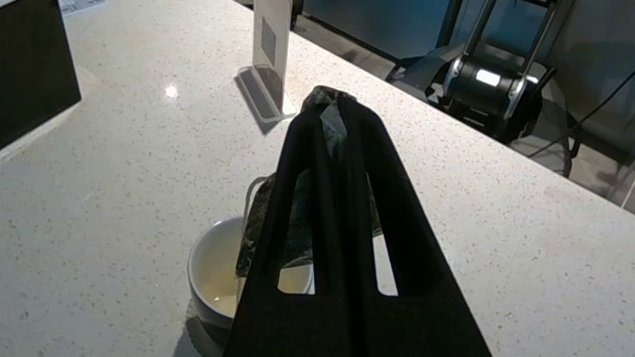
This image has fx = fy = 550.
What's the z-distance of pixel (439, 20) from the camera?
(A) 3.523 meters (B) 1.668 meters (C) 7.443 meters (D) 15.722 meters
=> (B) 1.668 meters
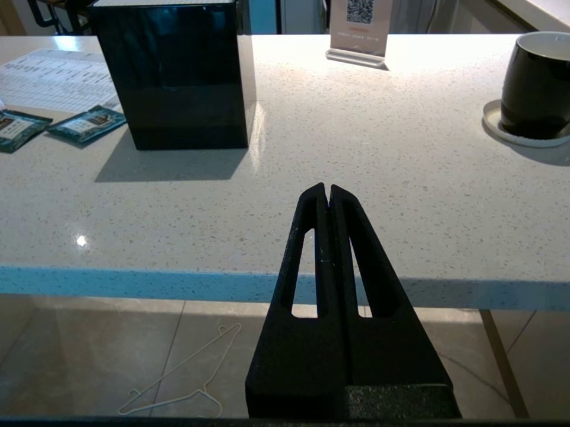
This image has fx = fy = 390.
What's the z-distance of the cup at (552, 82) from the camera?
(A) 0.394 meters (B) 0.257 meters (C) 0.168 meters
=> (A) 0.394 meters
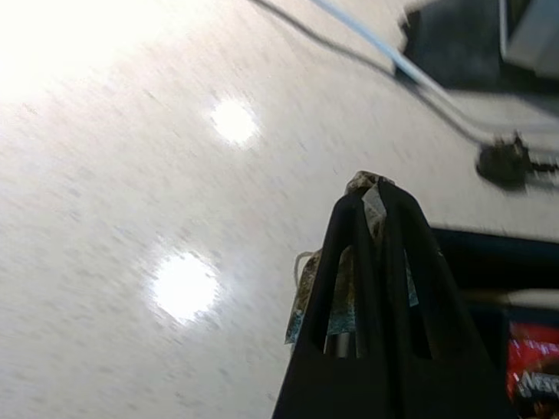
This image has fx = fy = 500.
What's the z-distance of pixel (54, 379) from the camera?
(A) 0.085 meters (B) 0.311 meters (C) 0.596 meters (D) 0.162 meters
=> (B) 0.311 meters
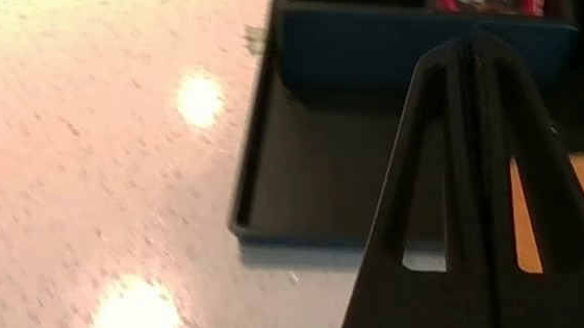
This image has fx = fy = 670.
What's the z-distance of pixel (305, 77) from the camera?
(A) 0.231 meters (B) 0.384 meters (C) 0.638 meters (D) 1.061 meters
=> (B) 0.384 meters
